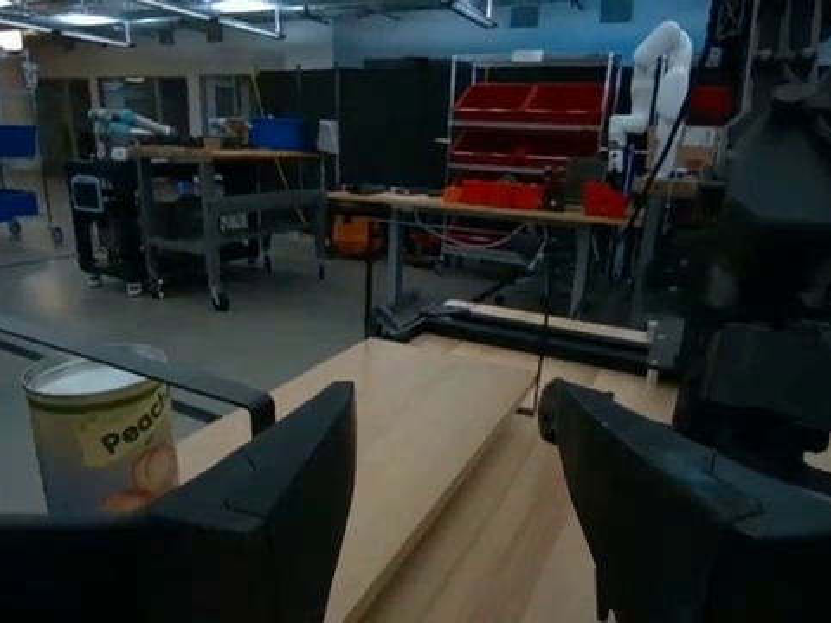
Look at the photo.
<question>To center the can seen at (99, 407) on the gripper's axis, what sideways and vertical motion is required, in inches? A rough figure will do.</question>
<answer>left: 6 inches, then down: 3 inches</answer>
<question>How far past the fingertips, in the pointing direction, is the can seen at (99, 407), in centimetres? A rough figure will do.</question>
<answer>13 centimetres</answer>
